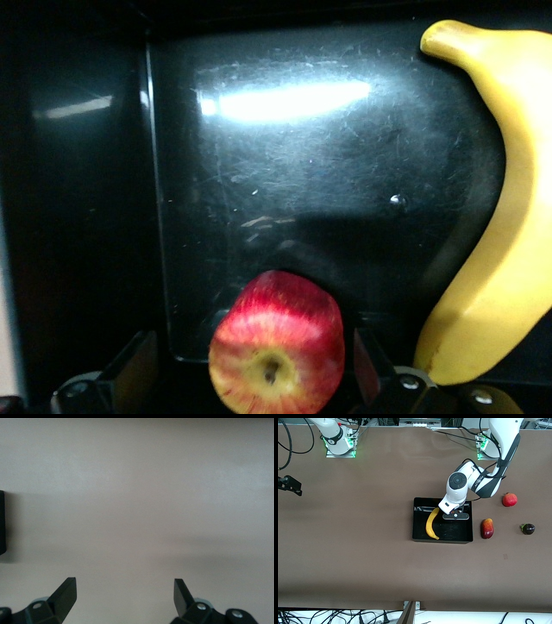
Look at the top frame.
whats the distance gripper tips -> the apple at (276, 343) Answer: 0.7 inches
